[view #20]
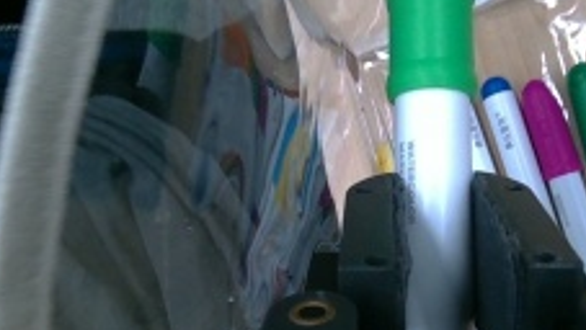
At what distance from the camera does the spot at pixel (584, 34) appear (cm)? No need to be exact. 25
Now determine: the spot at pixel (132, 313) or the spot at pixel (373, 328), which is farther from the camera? spot at pixel (132, 313)
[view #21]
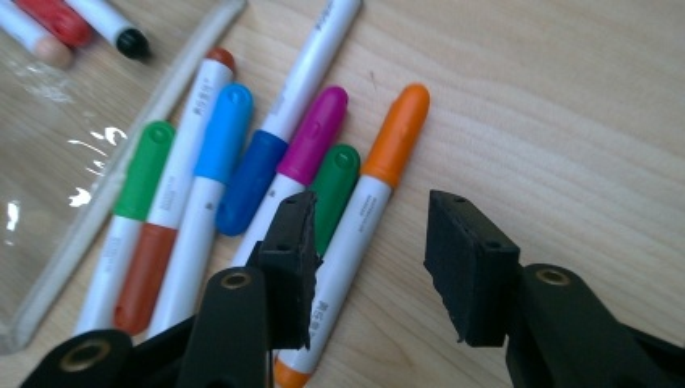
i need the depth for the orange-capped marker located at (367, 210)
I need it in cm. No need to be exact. 14
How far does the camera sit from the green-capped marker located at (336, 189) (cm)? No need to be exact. 15
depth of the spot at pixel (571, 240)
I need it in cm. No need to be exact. 14
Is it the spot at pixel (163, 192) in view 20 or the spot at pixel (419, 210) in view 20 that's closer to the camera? spot at pixel (419, 210) in view 20
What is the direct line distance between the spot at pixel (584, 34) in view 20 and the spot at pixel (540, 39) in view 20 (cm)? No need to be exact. 2
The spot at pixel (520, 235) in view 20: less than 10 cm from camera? yes
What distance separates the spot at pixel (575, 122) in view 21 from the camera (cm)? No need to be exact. 15
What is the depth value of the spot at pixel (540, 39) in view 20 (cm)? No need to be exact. 26
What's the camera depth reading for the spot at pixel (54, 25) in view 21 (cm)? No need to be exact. 18
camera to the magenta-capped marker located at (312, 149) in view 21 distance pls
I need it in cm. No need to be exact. 15
